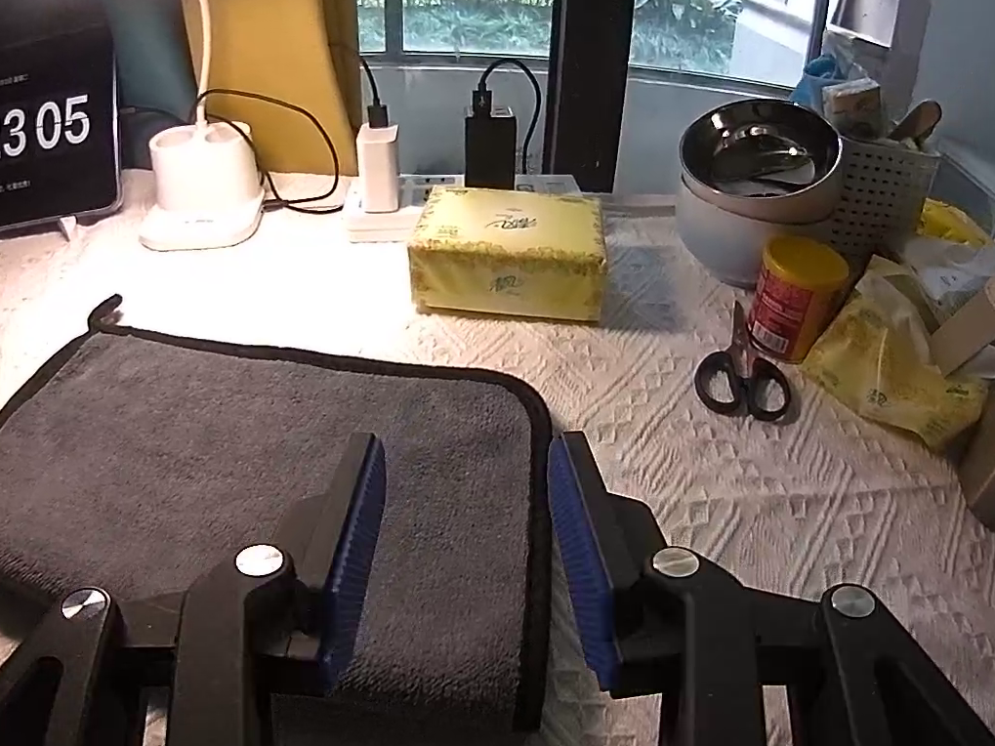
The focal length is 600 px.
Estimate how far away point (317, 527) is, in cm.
8.7
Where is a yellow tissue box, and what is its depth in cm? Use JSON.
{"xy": [514, 253], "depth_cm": 35.5}
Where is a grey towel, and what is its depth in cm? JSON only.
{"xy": [145, 455], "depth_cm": 26.3}
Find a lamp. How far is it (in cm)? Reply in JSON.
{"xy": [205, 169], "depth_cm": 45.7}
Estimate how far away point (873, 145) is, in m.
0.359
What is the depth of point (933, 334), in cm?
26.6
